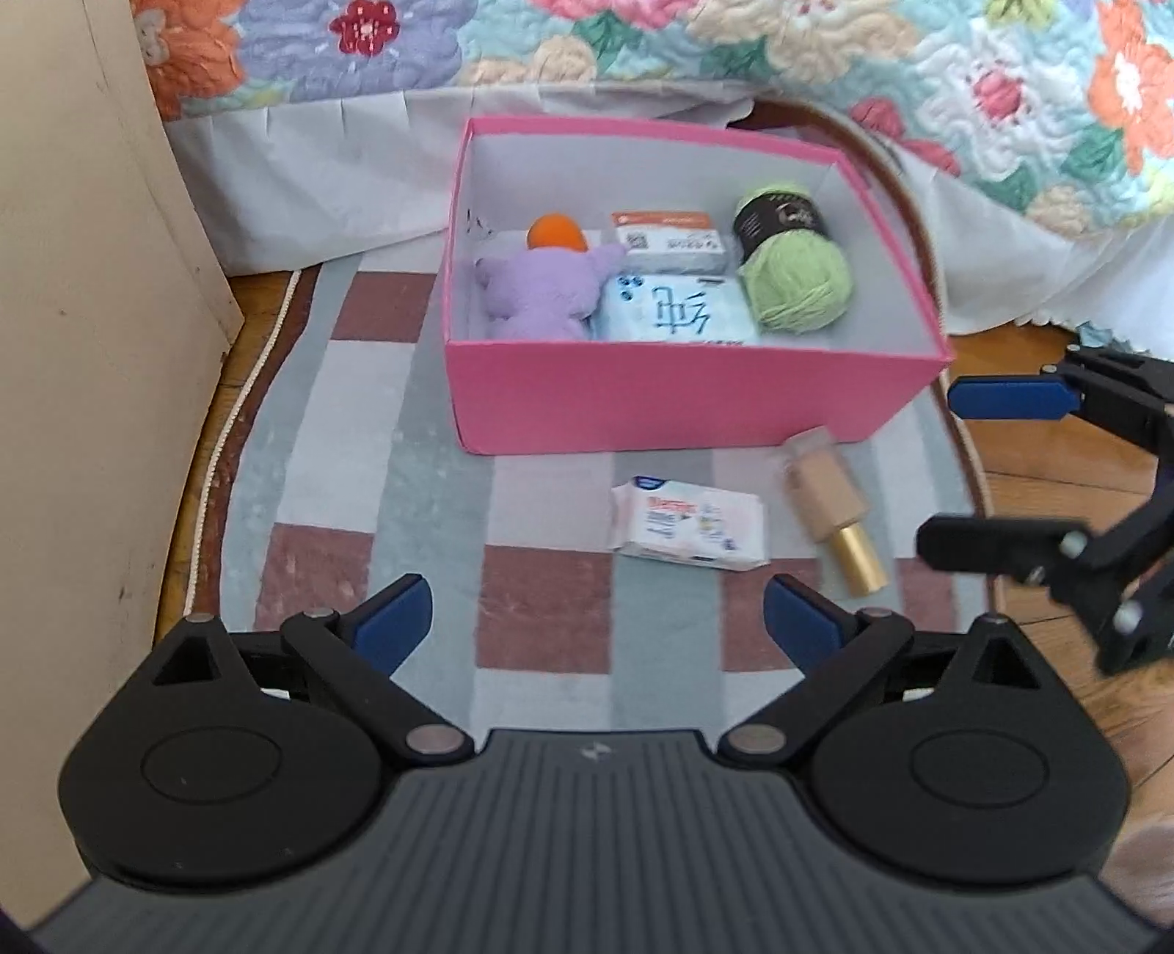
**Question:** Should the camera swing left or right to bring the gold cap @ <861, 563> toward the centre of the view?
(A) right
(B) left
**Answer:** (A) right

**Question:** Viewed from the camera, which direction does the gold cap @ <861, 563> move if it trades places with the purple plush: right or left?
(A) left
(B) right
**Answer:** (A) left

